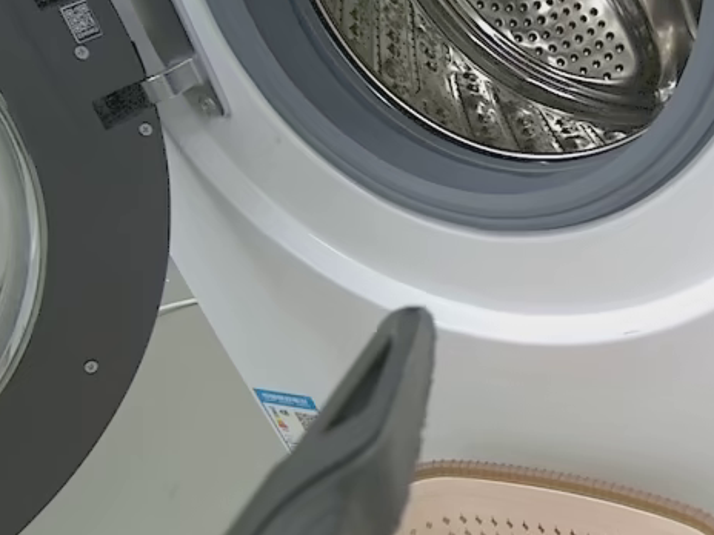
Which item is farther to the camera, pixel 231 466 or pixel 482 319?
pixel 231 466

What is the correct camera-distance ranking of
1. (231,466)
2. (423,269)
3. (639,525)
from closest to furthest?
(639,525) → (423,269) → (231,466)

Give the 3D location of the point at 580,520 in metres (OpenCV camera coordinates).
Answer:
(0.156, 0.183, 0.524)

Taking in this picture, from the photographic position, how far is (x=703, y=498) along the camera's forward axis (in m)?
0.530

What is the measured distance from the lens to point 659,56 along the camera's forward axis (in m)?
0.755

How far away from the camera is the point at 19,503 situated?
0.551 meters

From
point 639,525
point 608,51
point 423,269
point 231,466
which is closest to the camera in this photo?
point 639,525

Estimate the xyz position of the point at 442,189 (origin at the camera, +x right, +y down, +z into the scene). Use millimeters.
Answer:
(56, -52, 516)

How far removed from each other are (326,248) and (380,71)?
0.473ft

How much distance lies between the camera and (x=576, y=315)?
0.505 meters

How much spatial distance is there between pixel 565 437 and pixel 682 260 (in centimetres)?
19.2

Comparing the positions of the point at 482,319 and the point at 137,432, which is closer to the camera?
the point at 482,319

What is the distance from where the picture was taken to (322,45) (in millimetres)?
563

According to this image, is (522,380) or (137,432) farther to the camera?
(137,432)

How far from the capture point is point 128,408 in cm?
108.6

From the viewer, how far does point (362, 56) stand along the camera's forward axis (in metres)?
0.608

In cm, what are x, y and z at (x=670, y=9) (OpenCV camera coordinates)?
(30.8, -26.3, 72.6)

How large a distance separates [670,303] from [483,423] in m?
0.207

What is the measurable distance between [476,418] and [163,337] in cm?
70.2

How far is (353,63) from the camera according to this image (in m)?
0.588

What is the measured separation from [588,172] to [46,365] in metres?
0.354

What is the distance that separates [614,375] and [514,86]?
14.57 inches

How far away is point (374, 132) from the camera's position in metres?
0.549
